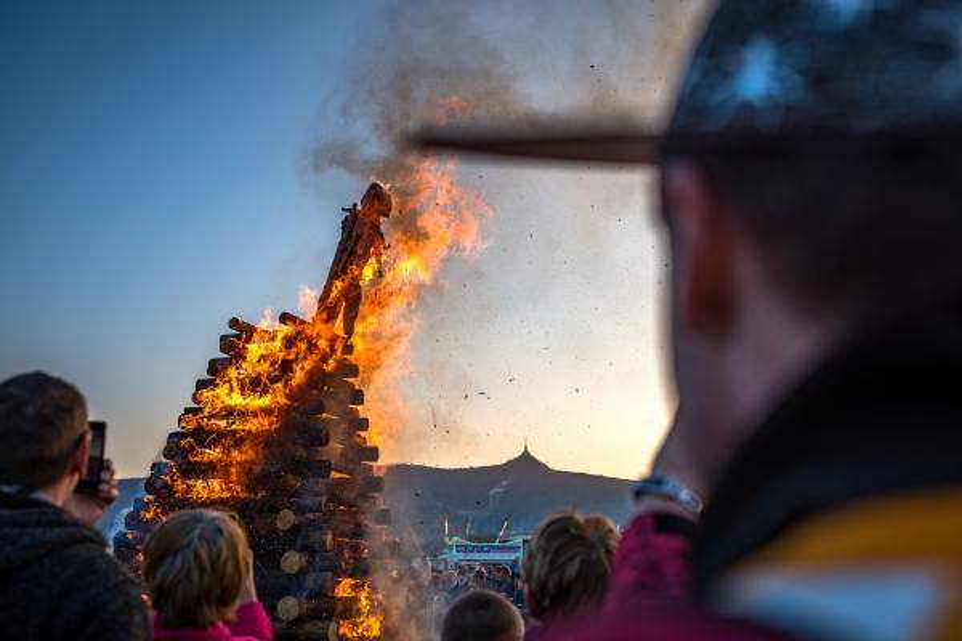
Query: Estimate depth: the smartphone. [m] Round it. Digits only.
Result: 2.8
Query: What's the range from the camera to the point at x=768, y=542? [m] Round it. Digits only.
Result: 1.3
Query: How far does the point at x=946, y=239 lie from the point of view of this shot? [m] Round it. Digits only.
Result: 1.3
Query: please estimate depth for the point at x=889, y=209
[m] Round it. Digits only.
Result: 1.3
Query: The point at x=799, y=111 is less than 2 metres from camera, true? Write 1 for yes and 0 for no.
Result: 1
